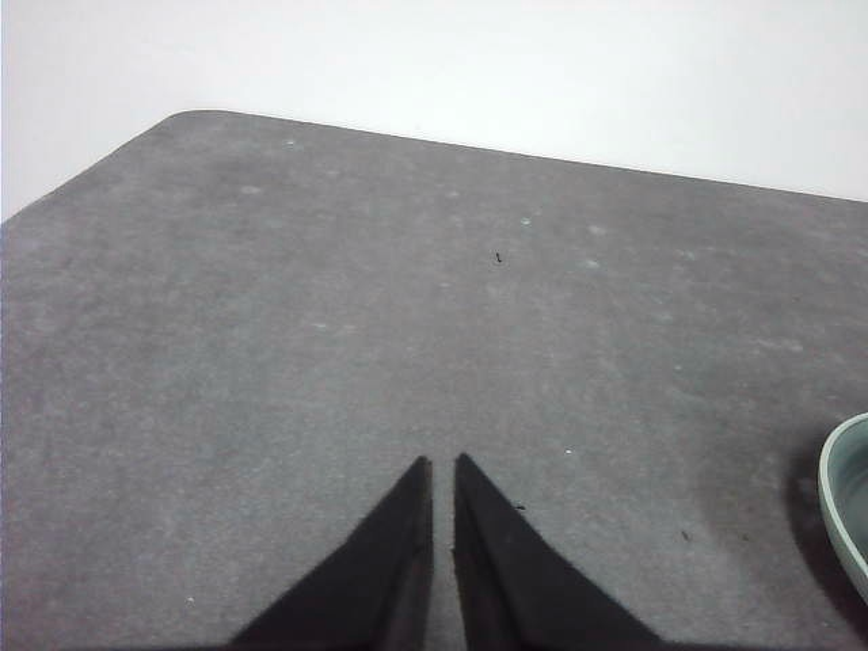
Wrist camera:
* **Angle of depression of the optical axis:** 33°
